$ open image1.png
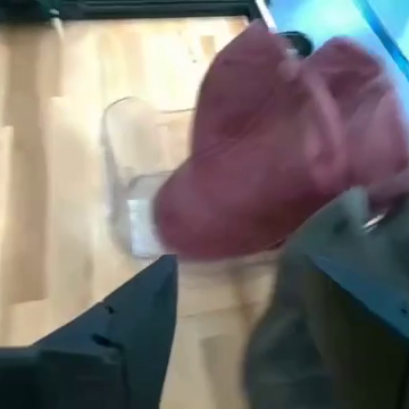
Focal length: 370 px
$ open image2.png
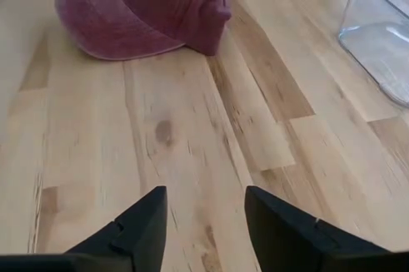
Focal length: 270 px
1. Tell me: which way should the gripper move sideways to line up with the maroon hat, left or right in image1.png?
Right
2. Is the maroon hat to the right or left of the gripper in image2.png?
Left
